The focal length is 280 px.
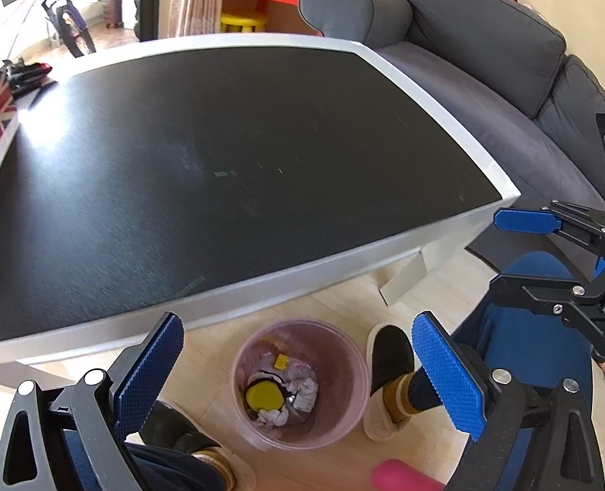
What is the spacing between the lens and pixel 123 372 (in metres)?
0.07

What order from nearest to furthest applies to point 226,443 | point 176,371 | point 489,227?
point 226,443, point 176,371, point 489,227

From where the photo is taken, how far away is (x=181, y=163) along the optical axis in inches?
9.21

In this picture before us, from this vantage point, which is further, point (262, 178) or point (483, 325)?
point (483, 325)

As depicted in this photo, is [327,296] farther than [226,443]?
Yes

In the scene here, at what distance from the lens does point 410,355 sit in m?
0.60

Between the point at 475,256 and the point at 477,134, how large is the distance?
0.49 metres

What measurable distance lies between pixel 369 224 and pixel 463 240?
0.33 metres

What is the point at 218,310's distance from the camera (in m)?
0.21

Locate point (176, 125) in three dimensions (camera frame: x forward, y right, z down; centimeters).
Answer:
(26.1, -13.4, -12.7)

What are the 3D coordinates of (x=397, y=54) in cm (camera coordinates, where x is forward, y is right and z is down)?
(65.8, 28.1, -55.6)

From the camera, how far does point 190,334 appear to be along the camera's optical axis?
1.871 feet

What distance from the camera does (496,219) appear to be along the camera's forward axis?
191 mm

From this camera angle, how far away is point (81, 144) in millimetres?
222

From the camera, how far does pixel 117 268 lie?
16.9 cm

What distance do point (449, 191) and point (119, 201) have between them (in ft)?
1.12

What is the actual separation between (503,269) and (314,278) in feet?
3.13

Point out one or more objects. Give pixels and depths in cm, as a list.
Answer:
- table (220, 295): 18.7 cm
- bin (299, 380): 55.3 cm
